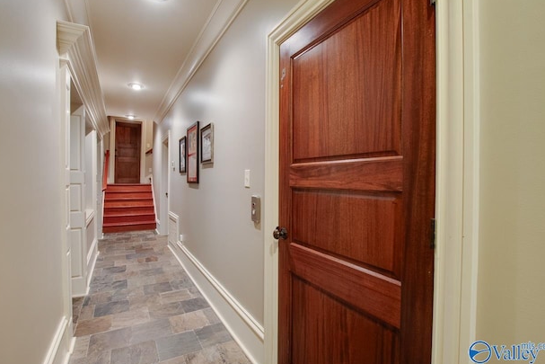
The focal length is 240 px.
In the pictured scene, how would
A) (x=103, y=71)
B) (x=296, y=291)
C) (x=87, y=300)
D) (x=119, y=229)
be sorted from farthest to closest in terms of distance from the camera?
1. (x=119, y=229)
2. (x=103, y=71)
3. (x=87, y=300)
4. (x=296, y=291)

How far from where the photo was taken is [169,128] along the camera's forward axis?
4407 mm

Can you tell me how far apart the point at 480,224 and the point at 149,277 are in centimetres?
331

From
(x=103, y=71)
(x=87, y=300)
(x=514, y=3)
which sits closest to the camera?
(x=514, y=3)

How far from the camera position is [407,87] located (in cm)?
75

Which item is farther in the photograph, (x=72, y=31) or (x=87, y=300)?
(x=87, y=300)

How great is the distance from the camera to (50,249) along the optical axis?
1.38 meters

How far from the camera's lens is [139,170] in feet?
26.6

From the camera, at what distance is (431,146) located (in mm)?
697

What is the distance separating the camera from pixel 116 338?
181 cm

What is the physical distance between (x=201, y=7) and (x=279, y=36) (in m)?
1.24

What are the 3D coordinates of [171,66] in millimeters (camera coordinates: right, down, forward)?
(-1362, -1566, 3205)

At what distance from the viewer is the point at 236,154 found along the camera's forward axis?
1846 millimetres

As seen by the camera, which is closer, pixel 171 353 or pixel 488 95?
pixel 488 95

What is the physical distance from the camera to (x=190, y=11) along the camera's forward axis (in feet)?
7.00

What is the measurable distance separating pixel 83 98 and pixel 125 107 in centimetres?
321

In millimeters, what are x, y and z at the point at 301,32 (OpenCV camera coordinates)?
(140, -736, 1181)

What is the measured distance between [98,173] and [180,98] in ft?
7.75

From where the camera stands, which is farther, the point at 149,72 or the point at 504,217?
the point at 149,72

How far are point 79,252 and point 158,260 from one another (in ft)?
4.10

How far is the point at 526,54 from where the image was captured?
550 millimetres

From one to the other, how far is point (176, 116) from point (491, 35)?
396cm

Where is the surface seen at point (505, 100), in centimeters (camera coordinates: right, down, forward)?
(55, -20, 58)
